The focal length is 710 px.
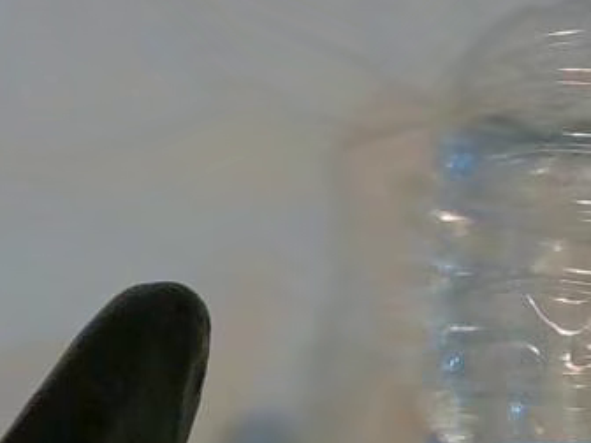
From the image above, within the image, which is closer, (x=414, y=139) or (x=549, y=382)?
(x=549, y=382)

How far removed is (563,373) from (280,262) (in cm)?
6.5

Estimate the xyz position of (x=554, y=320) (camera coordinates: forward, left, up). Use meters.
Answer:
(0.135, -0.051, -0.019)

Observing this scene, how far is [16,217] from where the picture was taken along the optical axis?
17.7cm

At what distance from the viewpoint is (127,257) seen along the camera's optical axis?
166 mm

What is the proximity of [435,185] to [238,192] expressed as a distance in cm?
4.6

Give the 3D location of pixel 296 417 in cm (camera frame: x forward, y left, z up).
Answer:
(14.0, 0.0, -3.9)

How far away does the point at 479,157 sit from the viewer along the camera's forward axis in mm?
164

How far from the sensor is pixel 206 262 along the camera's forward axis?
0.162 metres

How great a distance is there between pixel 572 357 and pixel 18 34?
175 mm

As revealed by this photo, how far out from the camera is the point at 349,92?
18.7 centimetres

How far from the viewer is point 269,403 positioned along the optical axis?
0.142 m

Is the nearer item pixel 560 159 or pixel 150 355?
pixel 150 355

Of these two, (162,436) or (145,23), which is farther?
(145,23)

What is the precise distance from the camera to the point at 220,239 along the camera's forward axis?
0.542 feet

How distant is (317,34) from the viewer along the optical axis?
202mm

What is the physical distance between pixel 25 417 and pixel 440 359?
88 millimetres
